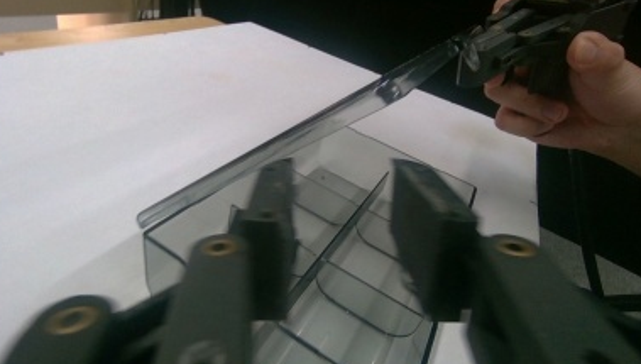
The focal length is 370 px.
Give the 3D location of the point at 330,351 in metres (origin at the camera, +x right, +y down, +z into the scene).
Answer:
(0.005, 0.081, 0.174)

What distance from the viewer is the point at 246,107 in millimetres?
372

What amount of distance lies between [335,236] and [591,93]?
20.8cm

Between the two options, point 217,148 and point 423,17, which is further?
point 423,17

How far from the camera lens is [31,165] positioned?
226 millimetres

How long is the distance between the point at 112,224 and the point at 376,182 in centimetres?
19.0

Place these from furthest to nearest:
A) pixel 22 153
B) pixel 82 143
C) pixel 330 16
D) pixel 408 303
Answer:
pixel 330 16 → pixel 82 143 → pixel 22 153 → pixel 408 303

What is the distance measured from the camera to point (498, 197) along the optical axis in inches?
13.82

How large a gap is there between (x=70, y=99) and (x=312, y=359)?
0.293m

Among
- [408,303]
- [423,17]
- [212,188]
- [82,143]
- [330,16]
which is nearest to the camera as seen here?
[212,188]

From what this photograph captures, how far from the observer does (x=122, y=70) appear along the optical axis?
37.3 centimetres

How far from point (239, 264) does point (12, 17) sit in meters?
1.632

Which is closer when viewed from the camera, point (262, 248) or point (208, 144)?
point (262, 248)

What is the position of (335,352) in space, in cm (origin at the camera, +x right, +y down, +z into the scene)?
(0.7, 8.2, 17.4)

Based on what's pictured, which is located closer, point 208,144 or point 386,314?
point 386,314

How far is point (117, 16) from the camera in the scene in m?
1.488

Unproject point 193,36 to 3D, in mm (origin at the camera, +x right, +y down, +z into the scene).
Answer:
(-185, -212, 526)

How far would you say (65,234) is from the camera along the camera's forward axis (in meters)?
0.191

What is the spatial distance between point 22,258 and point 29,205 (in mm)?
41

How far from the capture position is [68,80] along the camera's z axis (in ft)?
1.072

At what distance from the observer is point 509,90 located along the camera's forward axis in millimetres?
291

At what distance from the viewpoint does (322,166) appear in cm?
31.4

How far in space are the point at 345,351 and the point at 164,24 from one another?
22.89 inches
